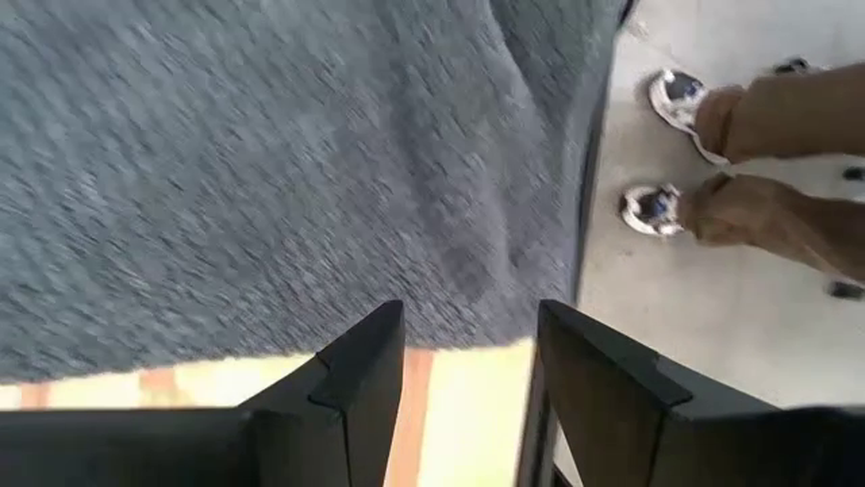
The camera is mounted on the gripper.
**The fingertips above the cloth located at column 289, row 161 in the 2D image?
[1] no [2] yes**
[1]

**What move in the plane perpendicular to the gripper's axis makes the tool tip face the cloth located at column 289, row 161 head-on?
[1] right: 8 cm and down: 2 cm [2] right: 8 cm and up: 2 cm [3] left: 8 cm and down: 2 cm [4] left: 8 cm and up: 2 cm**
[4]

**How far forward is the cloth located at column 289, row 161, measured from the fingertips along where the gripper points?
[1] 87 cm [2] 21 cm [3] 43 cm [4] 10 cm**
[4]

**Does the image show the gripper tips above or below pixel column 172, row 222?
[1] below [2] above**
[1]

